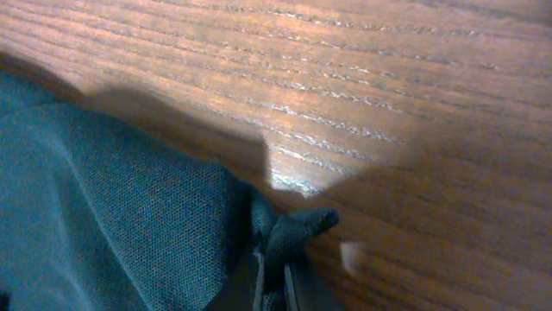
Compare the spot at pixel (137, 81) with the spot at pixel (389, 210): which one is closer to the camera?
spot at pixel (389, 210)
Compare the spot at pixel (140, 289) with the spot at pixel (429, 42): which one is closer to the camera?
spot at pixel (429, 42)
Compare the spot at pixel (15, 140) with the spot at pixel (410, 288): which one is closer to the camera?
spot at pixel (410, 288)
